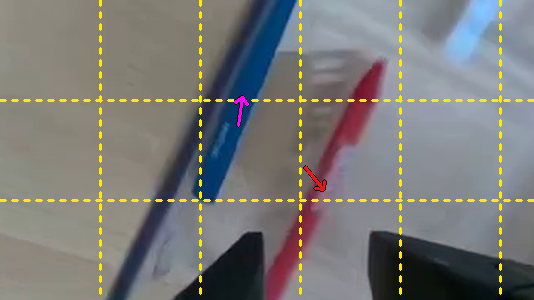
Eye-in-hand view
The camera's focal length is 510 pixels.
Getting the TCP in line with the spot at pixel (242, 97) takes 2.0cm to the left and 2.3cm up.
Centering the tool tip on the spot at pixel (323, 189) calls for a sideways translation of 0.6cm to the right.
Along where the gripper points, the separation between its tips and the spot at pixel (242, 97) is 5.4cm.
